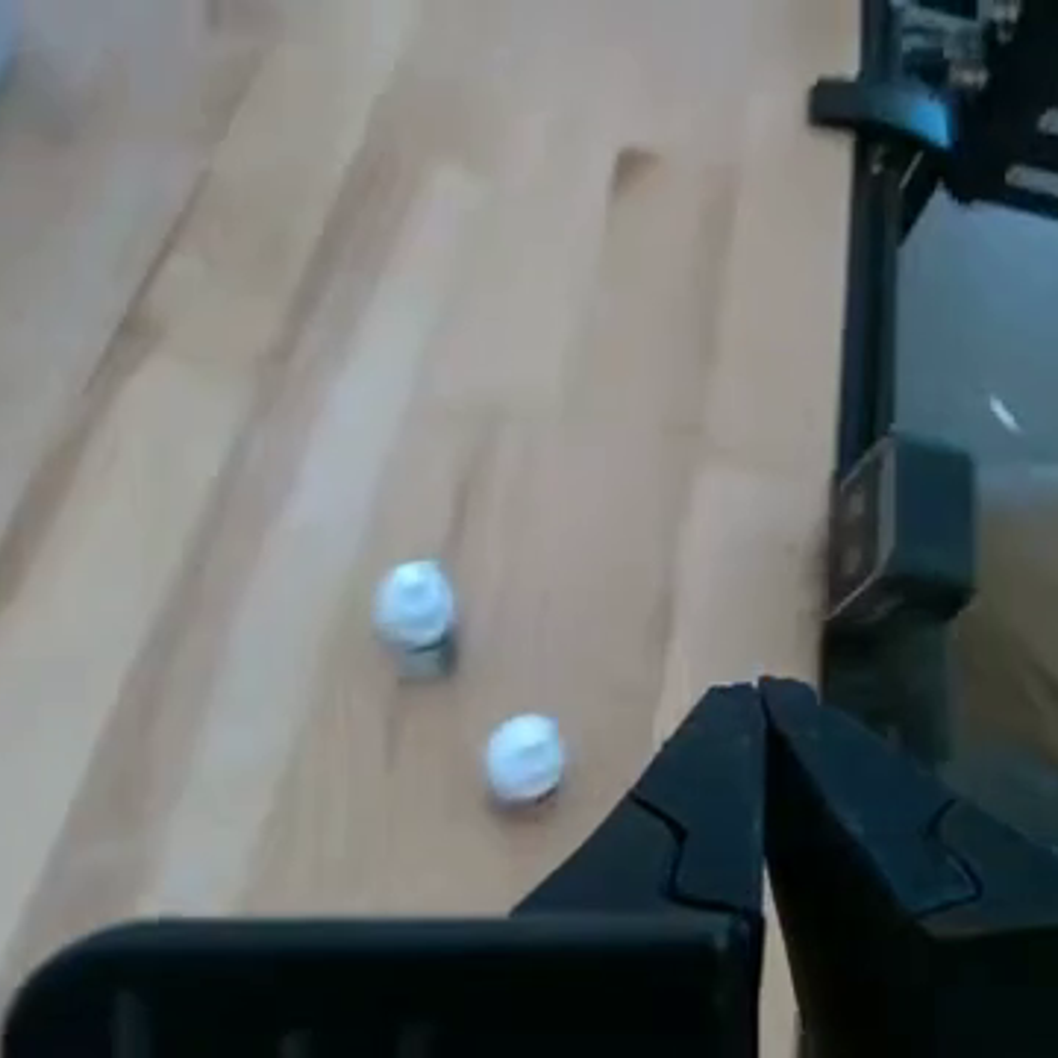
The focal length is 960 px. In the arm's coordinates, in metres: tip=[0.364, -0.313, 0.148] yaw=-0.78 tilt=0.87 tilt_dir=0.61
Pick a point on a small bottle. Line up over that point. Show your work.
Small bottle: pixel (412, 612)
Spot straight below the gripper: (571, 904)
Error right in the picture ~ -0.046 m
Error up in the picture ~ 0.060 m
Picture right, in the arm's axes = (cos(yaw), sin(yaw)) = (cos(-0.78), sin(-0.78)) = (0.711, -0.703)
Picture up, in the arm's axes = (-sin(yaw), cos(yaw)) = (0.703, 0.711)
Move = error right * picture right + error up * picture up = -0.046 * (0.711, -0.703) + 0.060 * (0.703, 0.711) = (0.009, 0.075) m
New position = tip + move = (0.364, -0.313) + (0.009, 0.075) = (0.373, -0.238) m
Distance to move = sqrt(0.009**2 + 0.075**2) = 0.076 m
Lined up already (within 0.02 m)? 0.076 >= 0.02, so no
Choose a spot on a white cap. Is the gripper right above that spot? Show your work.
White cap: pixel (524, 759)
Spot straight below the gripper: (571, 904)
Error right in the picture ~ -0.018 m
Error up in the picture ~ 0.025 m
Picture right, in the arm's axes = (cos(yaw), sin(yaw)) = (cos(-0.78), sin(-0.78)) = (0.711, -0.703)
Picture up, in the arm's axes = (-sin(yaw), cos(yaw)) = (0.703, 0.711)
Move = error right * picture right + error up * picture up = -0.018 * (0.711, -0.703) + 0.025 * (0.703, 0.711) = (0.005, 0.030) m
New position = tip + move = (0.364, -0.313) + (0.005, 0.030) = (0.369, -0.283) m
Distance to move = sqrt(0.005**2 + 0.030**2) = 0.030 m
Lined up (within 0.02 m)? 0.030 >= 0.02, so no
